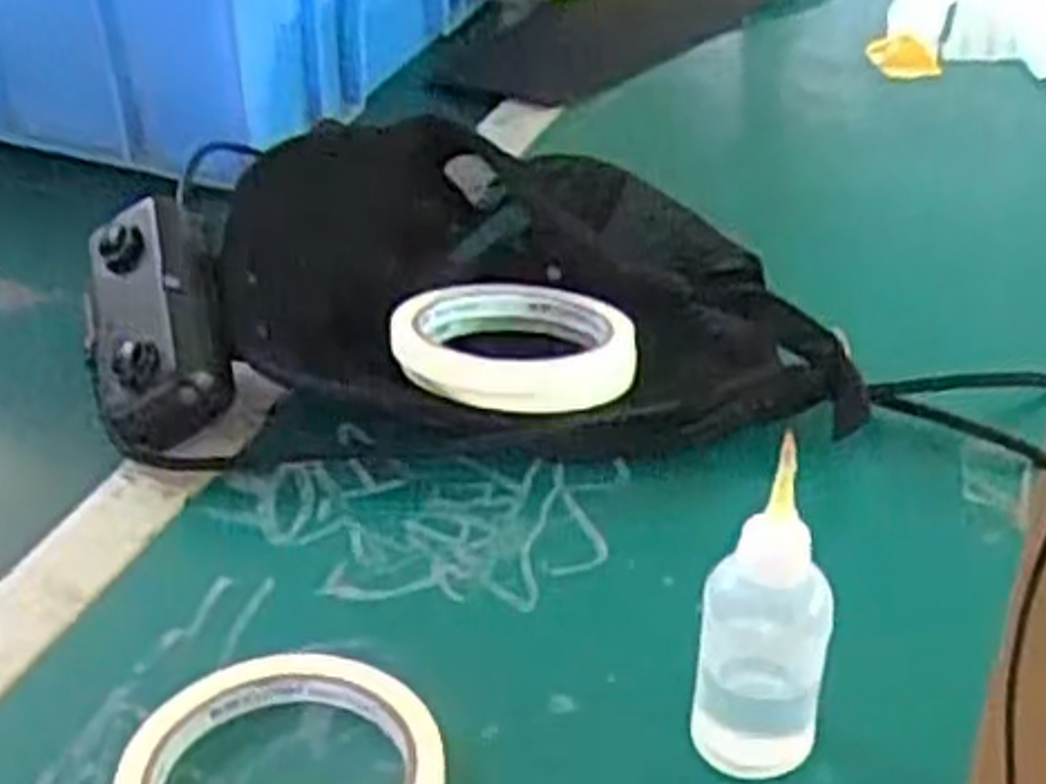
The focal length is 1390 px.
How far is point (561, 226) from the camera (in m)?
0.550
